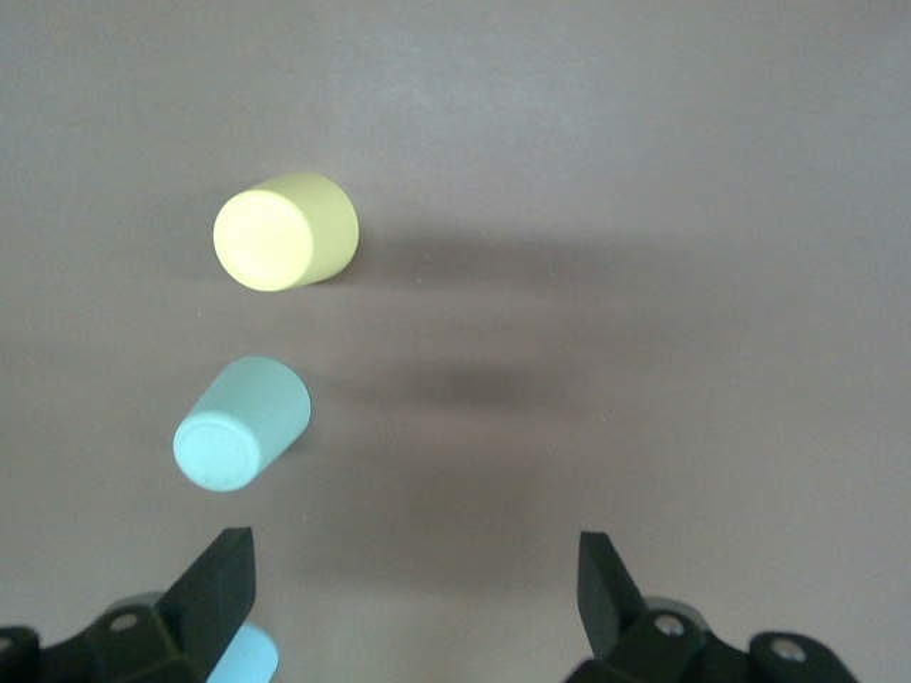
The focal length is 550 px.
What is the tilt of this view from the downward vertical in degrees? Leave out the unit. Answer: 17
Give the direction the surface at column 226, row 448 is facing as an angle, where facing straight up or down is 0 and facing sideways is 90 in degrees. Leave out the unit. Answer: 2
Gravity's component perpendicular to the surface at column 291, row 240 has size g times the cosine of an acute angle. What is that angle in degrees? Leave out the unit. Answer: 4
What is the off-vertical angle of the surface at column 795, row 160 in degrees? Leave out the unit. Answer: 90
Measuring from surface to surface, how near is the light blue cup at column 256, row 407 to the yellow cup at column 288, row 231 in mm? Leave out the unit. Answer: 78
